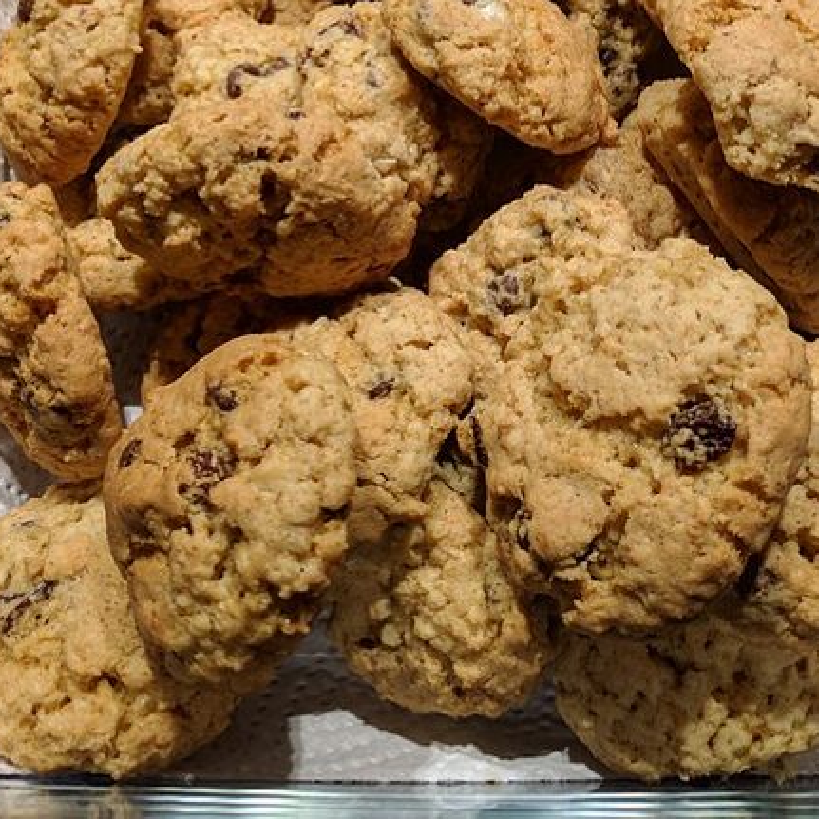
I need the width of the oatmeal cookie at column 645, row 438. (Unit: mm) That'd be about 65 mm.
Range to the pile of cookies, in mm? The camera is 377 mm from the pile of cookies.
